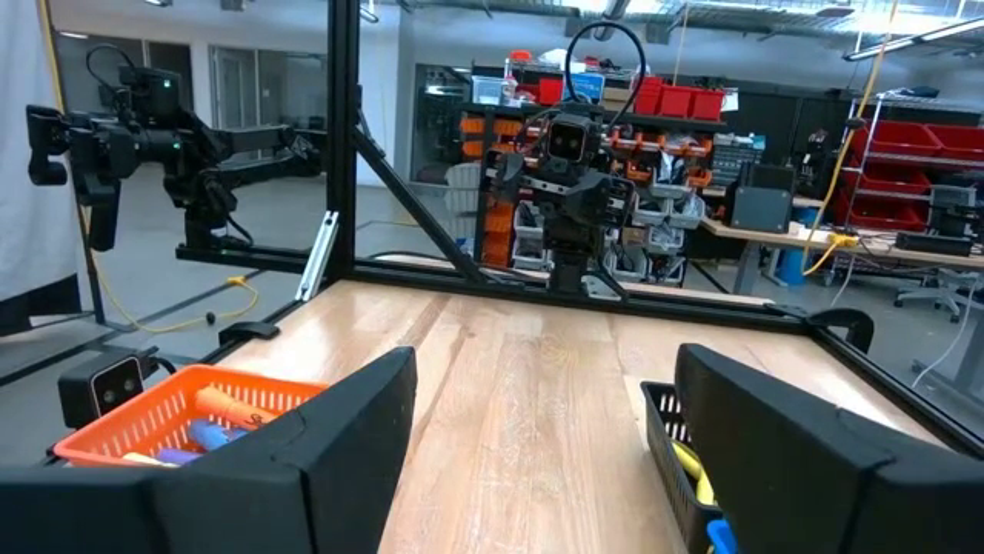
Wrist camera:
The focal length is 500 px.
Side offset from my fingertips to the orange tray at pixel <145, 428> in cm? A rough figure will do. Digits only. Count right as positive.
-24
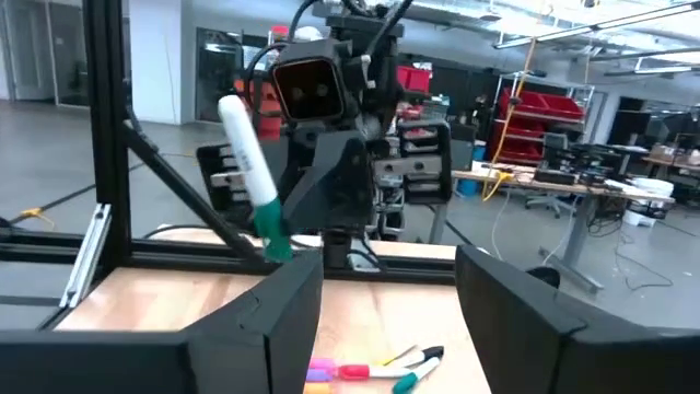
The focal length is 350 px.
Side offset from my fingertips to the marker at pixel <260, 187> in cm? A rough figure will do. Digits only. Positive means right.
-5
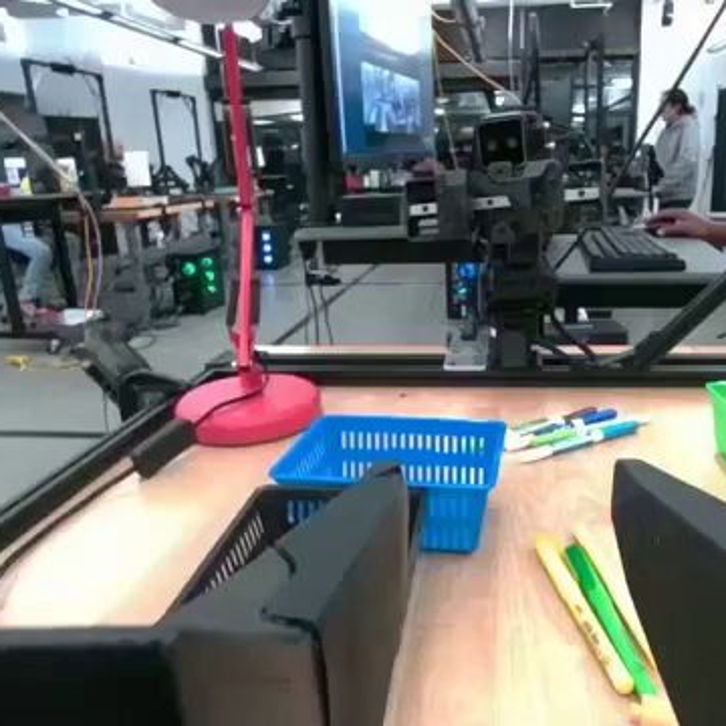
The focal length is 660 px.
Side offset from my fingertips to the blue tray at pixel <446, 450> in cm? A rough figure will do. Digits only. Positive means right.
-1
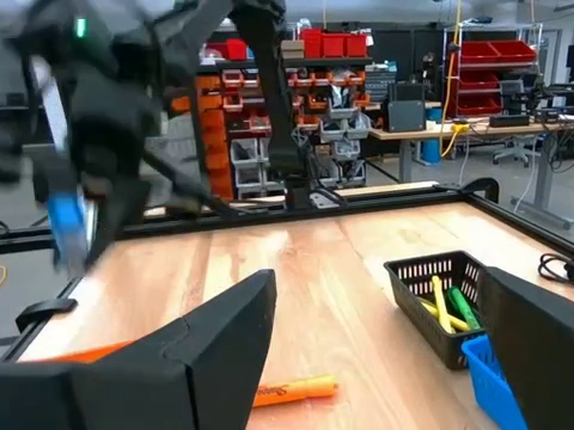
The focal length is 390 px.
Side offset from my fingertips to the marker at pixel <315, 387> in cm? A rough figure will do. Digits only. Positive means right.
-3
